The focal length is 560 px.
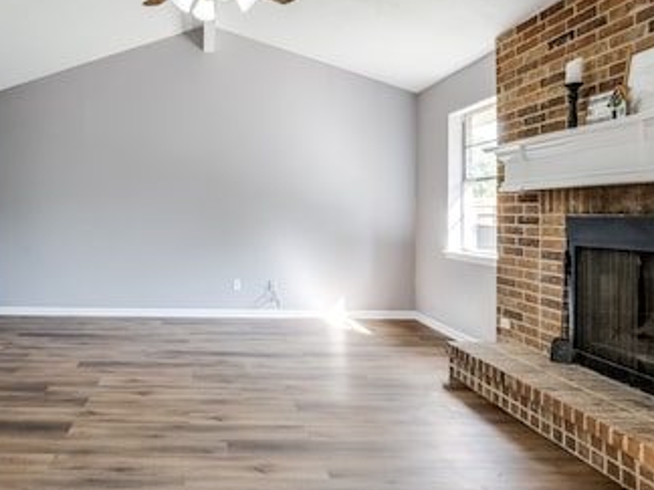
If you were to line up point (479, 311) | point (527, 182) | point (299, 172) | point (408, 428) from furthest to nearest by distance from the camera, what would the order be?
point (299, 172) > point (479, 311) > point (527, 182) > point (408, 428)

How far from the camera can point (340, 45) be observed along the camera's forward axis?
5305 millimetres

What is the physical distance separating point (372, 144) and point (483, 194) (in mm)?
1380

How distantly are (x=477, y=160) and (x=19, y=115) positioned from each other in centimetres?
450

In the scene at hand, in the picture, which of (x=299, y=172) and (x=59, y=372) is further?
(x=299, y=172)

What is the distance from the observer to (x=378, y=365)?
4.28 m

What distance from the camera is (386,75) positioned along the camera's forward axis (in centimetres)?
586

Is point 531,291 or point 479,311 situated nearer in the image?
point 531,291

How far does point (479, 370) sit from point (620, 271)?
36.0 inches

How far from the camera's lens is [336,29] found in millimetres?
4899

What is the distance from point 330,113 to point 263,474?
428 cm

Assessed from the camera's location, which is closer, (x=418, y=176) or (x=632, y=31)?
(x=632, y=31)

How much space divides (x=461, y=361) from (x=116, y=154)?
12.6 ft

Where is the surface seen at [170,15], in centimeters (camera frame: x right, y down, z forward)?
(-146, -216, 498)

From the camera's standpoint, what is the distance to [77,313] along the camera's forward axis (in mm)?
5516

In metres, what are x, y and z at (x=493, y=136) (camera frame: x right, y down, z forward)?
(1.32, -0.93, 5.06)

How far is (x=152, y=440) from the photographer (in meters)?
2.68

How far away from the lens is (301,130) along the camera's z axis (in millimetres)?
5952

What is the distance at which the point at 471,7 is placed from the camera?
400 cm

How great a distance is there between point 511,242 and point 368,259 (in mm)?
2078

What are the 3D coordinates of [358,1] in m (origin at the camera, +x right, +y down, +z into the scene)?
(0.21, -1.82, 4.24)

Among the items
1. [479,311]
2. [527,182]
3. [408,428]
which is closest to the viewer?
[408,428]

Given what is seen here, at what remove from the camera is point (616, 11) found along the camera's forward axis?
3283 millimetres
